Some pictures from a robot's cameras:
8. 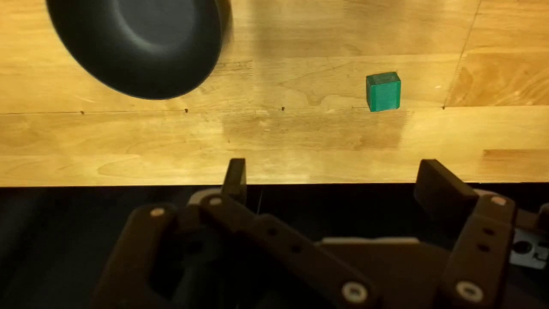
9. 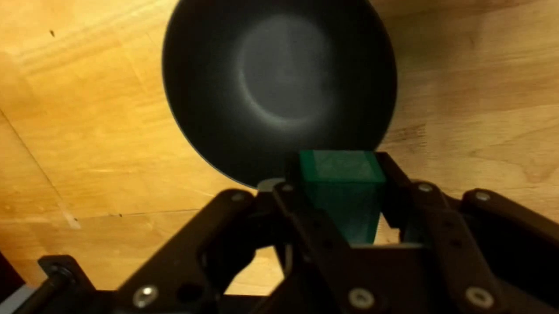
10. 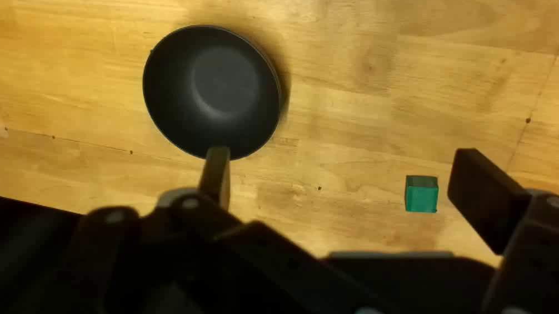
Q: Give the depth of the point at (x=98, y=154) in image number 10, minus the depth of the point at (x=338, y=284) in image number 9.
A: 58.0 cm
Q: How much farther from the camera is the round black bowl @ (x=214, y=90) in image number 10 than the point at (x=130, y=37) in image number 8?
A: 15.7 cm
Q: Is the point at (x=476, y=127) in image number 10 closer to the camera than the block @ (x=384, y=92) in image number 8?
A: No
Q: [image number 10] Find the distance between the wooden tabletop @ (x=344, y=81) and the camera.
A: 50.8 cm
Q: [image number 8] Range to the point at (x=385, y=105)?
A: 39.7 cm
